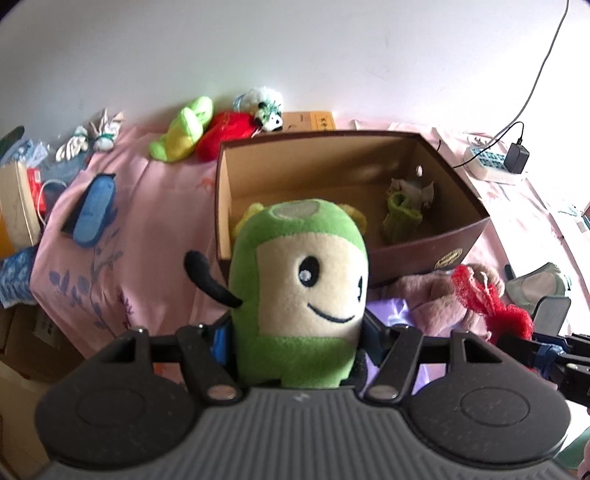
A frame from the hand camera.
Q1. Where in the image can you see an open brown cardboard box?
A1. (424, 255)

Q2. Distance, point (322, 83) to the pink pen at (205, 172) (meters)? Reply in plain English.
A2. I can't tell, because I don't see any pink pen.

Q3. Find out if point (493, 174) is farther than 1.2 m from the camera
Return a boolean.
A3. false

Q4. Using depth, how far is point (225, 40) from point (71, 206) (meters)? Reply in plain English.
A4. 0.490 m or so.

